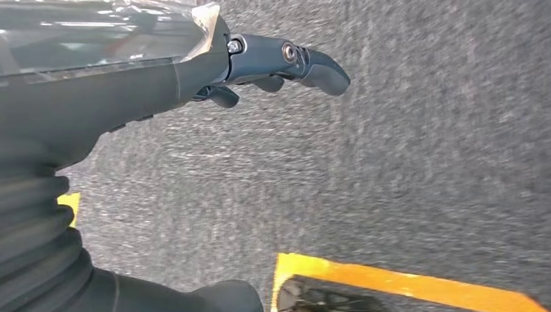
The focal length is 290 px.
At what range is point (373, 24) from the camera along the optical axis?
568mm

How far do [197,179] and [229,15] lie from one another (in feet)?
1.253

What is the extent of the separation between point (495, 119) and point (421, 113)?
0.110 metres

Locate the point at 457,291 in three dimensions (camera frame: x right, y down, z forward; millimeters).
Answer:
(280, 210, 443)

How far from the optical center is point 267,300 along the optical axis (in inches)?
21.13

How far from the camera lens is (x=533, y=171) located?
17.42 inches

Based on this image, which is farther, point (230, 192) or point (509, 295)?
point (230, 192)

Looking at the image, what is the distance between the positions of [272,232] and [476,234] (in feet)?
1.105

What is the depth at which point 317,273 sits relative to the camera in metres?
0.515

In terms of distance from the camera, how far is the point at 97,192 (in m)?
0.709

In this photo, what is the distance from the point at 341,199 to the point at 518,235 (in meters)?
0.265

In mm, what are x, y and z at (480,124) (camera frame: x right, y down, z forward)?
(336, -52, 477)

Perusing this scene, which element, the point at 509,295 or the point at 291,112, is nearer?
the point at 509,295

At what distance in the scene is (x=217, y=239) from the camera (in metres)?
0.590

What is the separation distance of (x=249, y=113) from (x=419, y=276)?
0.430 m

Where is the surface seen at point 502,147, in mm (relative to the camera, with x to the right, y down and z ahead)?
(361, -13, 461)

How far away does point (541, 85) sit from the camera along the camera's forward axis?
0.461m

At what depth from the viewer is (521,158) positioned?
0.451m

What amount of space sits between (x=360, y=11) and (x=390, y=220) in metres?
0.408

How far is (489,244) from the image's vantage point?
44.2 cm
